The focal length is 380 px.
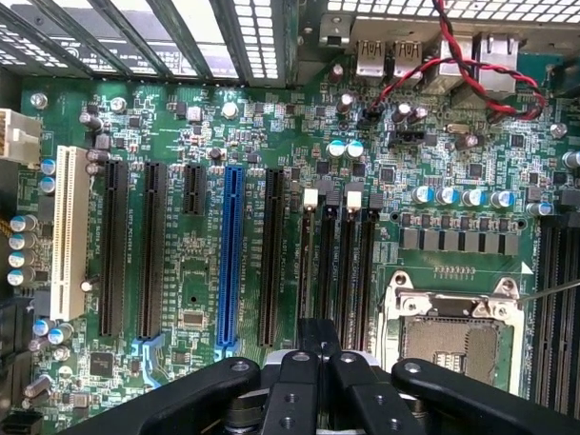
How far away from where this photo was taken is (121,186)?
19.1 cm

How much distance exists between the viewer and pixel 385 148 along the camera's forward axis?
0.20m

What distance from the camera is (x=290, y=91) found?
0.20 m

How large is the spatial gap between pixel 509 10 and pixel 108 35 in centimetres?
16.0

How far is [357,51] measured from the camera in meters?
0.18

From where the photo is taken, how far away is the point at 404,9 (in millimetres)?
154

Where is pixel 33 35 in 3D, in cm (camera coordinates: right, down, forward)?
(-10.4, -7.4, 15.1)

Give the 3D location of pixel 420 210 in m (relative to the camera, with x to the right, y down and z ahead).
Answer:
(0.068, -0.003, 0.196)

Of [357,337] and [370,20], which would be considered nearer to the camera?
[370,20]

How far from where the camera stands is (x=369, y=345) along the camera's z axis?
7.65 inches

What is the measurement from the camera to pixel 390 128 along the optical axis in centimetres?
19.6

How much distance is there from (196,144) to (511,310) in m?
0.18

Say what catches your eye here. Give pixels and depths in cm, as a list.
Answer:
- motherboard (222, 306): 18.8 cm
- empty processor socket (455, 324): 19.4 cm

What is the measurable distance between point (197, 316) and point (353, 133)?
126 mm

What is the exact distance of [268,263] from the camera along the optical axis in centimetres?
18.7

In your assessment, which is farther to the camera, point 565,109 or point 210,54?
point 565,109

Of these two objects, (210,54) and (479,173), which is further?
(479,173)

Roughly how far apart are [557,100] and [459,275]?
0.346 ft
